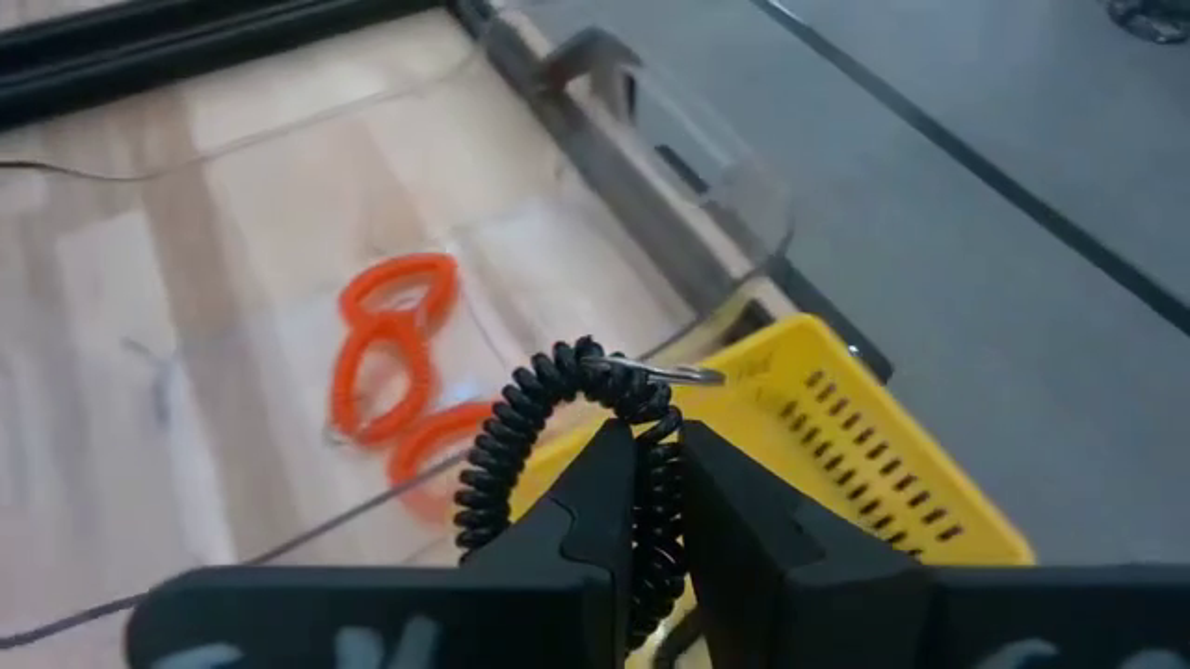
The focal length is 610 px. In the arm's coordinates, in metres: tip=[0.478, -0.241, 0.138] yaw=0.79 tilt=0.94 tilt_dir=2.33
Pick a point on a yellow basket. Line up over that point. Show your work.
Yellow basket: pixel (874, 446)
Spot straight below the gripper: (608, 595)
Error right in the image ≈ 0.096 m
Error up in the image ≈ 0.044 m
Image right, in the arm's axes = (cos(yaw), sin(yaw)) = (cos(0.79), sin(0.79)) = (0.704, 0.710)
Image up, in the arm's axes = (-sin(yaw), cos(yaw)) = (-0.710, 0.704)
Move = error right · image right + error up · image up = 0.096 · (0.704, 0.710) + 0.044 · (-0.710, 0.704) = (0.036, 0.099) m
Target = tip + move = (0.478, -0.241) + (0.036, 0.099) = (0.514, -0.142) m
Length of the move = √(0.036² + 0.099²) = 0.105 m
Already lined up (within 0.02 m)? 0.105 ≥ 0.02, so no
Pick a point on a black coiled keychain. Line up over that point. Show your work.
Black coiled keychain: pixel (512, 437)
Spot straight below the gripper: (608, 595)
Error right in the image ≈ -0.026 m
Error up in the image ≈ 0.004 m
Image right, in the arm's axes = (cos(yaw), sin(yaw)) = (cos(0.79), sin(0.79)) = (0.704, 0.710)
Image up, in the arm's axes = (-sin(yaw), cos(yaw)) = (-0.710, 0.704)
Move = error right · image right + error up · image up = -0.026 · (0.704, 0.710) + 0.004 · (-0.710, 0.704) = (-0.021, -0.016) m
Target = tip + move = (0.478, -0.241) + (-0.021, -0.016) = (0.457, -0.257) m
Length of the move = √((-0.021)² + (-0.016)²) = 0.026 m
Already lined up (within 0.02 m)? 0.026 ≥ 0.02, so no
